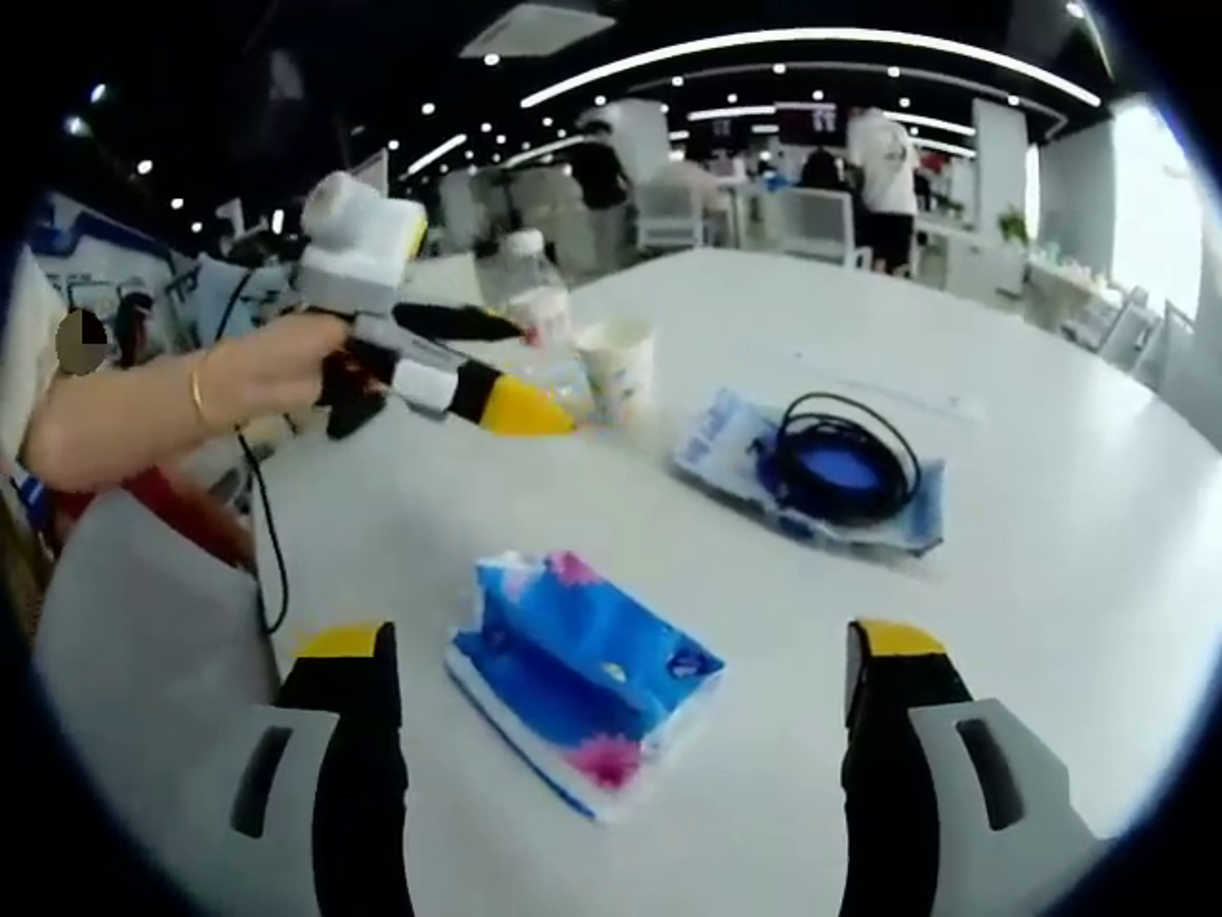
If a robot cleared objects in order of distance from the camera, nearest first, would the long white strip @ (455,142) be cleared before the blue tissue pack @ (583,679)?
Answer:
no
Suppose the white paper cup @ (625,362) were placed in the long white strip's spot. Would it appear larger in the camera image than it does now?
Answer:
no
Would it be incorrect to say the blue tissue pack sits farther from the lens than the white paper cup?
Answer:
yes
